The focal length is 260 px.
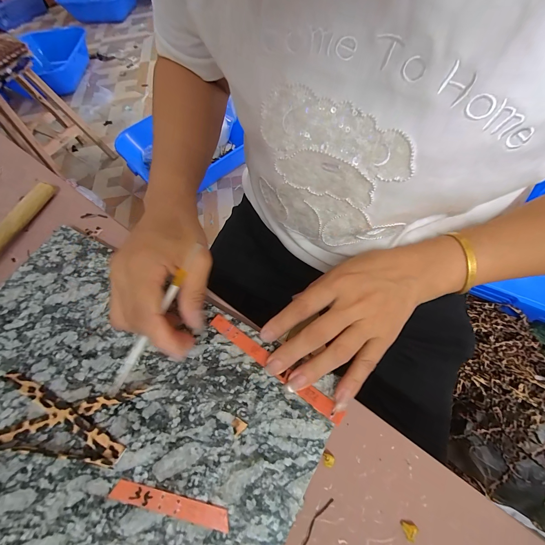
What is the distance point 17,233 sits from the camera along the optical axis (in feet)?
1.028

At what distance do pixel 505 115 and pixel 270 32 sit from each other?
0.126m

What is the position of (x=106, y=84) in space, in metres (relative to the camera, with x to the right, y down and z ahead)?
(-1.049, -1.189, 1.667)

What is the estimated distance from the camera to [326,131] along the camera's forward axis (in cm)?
16.0

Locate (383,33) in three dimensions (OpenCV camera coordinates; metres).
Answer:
(0.054, -0.117, 0.129)

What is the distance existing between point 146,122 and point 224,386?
1.539 meters

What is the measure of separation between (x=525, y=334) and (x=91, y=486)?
3.192 ft

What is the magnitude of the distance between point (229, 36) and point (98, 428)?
0.294 meters

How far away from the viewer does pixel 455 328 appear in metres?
0.370

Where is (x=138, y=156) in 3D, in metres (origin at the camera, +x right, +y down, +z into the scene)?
(-0.637, -0.554, 1.252)

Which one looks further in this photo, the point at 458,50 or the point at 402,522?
the point at 402,522

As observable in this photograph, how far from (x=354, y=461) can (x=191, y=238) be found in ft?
0.702

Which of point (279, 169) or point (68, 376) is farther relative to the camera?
point (68, 376)

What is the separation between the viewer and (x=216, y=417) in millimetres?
207

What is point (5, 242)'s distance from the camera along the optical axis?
0.303 metres

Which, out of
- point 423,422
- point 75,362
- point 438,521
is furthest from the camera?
point 423,422

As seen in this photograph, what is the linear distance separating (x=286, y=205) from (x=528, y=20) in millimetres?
168

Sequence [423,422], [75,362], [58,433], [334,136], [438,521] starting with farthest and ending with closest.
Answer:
[423,422] > [75,362] > [58,433] > [438,521] > [334,136]

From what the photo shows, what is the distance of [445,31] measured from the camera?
4.59 inches

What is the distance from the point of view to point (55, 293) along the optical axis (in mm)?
268

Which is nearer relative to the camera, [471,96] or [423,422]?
[471,96]

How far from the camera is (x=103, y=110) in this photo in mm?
1592

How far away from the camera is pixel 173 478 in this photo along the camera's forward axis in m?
0.191
